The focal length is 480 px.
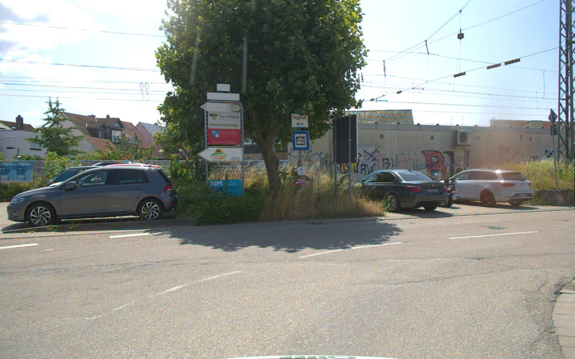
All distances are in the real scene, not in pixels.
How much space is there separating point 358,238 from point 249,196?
14.7 feet

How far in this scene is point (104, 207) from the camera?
1243 centimetres

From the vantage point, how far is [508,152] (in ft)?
88.3

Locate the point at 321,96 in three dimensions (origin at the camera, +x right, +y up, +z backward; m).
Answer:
(0.86, 2.28, -14.43)

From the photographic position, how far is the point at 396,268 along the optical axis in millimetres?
7924

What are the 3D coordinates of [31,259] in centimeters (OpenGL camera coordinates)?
(-457, -138, -847)

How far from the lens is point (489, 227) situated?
1296cm

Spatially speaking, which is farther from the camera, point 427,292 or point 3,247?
point 3,247

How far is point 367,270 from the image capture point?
762cm

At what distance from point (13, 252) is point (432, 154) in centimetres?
2049

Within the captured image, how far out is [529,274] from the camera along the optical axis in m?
7.45

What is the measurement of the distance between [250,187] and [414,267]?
11.1 metres

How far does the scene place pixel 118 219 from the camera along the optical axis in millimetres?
13373

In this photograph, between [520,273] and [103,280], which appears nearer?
[103,280]

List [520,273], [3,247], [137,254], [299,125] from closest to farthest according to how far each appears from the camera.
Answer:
[520,273], [137,254], [3,247], [299,125]

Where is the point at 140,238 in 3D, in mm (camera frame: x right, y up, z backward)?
(-3419, -1320, -10859)

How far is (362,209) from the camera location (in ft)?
50.1

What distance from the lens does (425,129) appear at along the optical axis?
2491 centimetres

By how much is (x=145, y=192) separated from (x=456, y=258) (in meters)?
8.00

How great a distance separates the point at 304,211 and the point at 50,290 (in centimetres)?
908

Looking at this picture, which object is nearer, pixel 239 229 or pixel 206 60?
pixel 239 229

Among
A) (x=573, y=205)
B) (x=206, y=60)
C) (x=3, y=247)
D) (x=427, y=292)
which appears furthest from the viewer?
(x=573, y=205)

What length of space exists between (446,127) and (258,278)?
20518 mm
